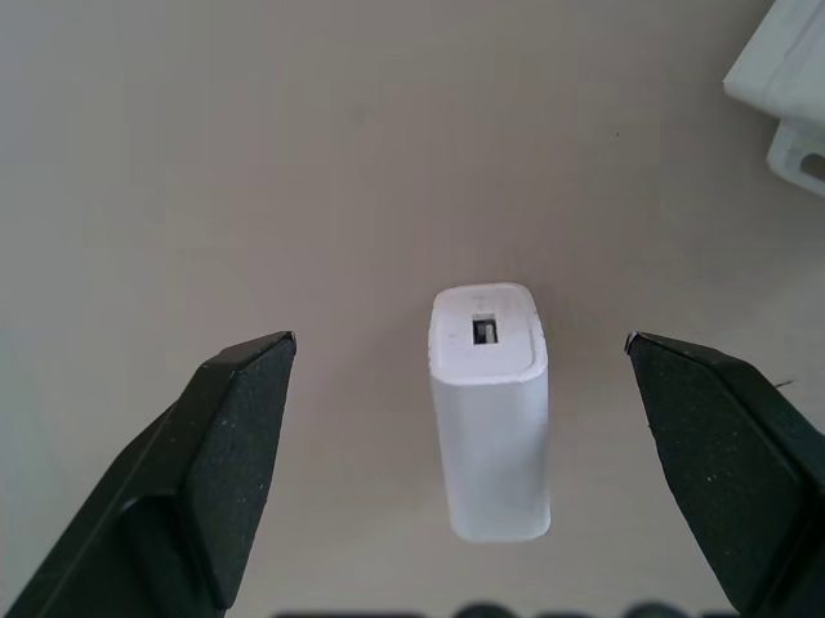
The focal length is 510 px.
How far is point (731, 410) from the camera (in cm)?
7.1
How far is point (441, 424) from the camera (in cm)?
10.5
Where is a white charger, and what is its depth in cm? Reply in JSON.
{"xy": [487, 407], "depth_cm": 9.9}
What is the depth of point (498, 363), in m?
0.100
